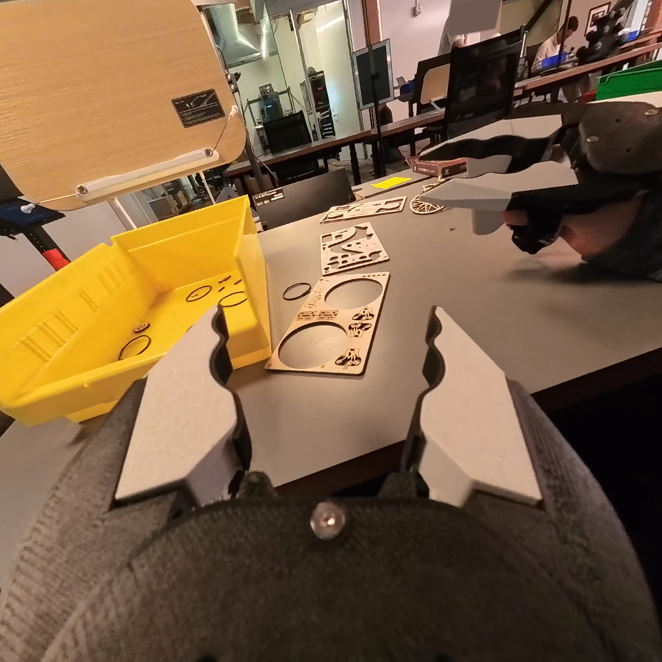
nearer to lens (the point at (48, 359) / the point at (531, 404)): The point at (531, 404).
depth reading for the point at (567, 133): 21cm.
range the point at (567, 133) to the point at (54, 5): 63cm.
lens-to-point at (30, 373) distance: 23cm.
